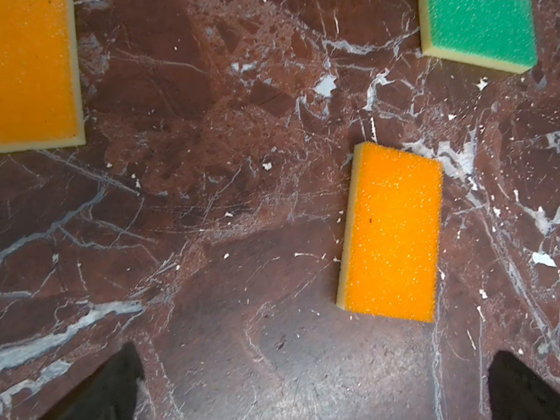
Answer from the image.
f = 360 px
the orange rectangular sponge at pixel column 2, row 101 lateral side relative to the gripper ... Left.
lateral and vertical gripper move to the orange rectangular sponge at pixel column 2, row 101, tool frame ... 17 cm left and 3 cm up.
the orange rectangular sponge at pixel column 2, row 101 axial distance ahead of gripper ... 13 cm.
